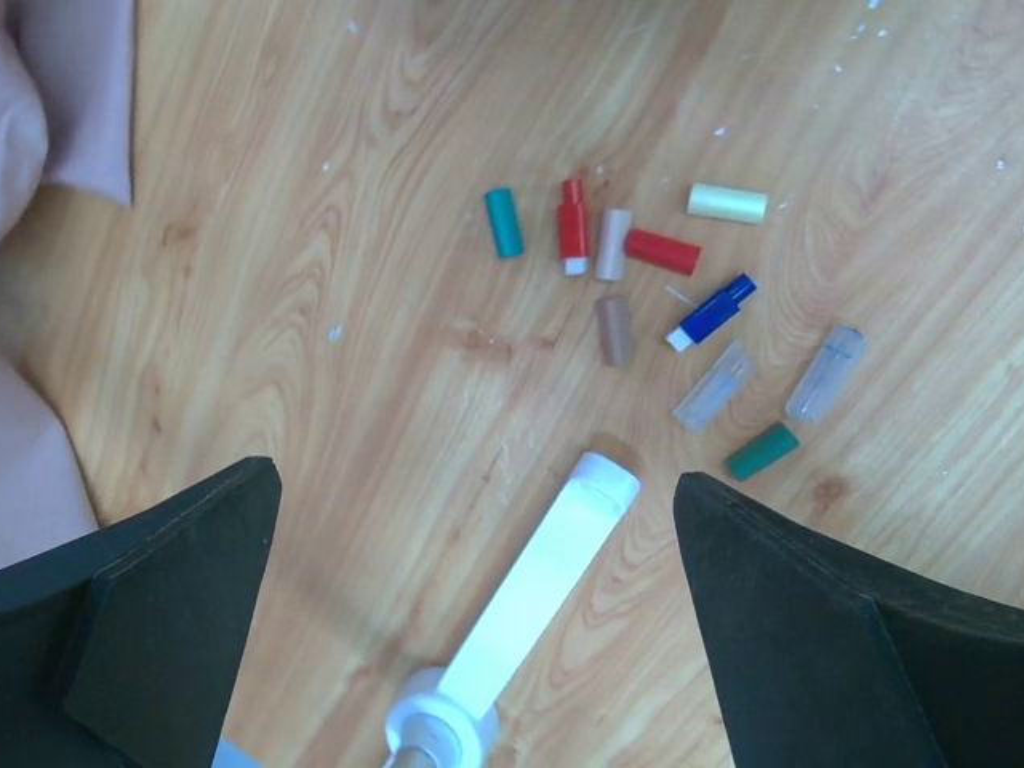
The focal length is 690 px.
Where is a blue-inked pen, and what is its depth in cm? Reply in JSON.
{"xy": [719, 308], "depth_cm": 28.8}
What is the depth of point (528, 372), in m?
0.33
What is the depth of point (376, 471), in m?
0.37
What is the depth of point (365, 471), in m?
0.37
